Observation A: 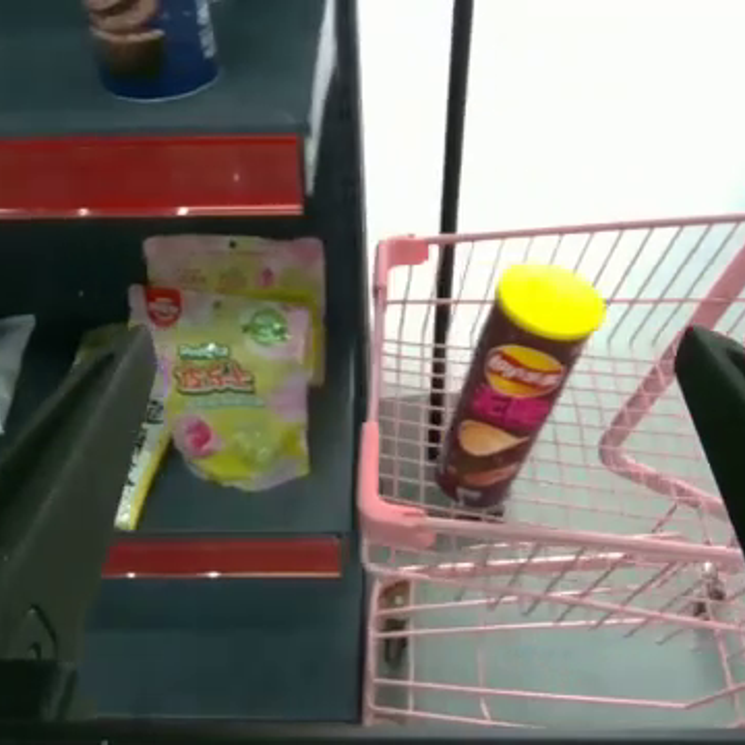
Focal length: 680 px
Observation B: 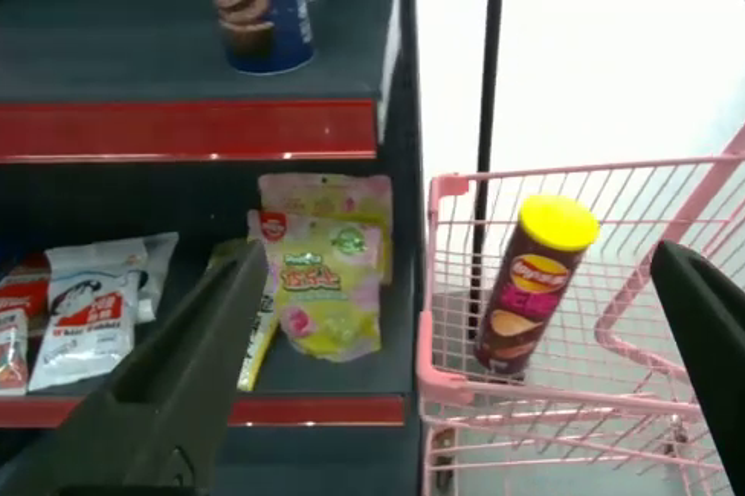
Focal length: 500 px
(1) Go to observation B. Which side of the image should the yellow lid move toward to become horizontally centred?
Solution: left
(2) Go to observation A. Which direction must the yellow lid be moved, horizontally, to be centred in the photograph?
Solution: left
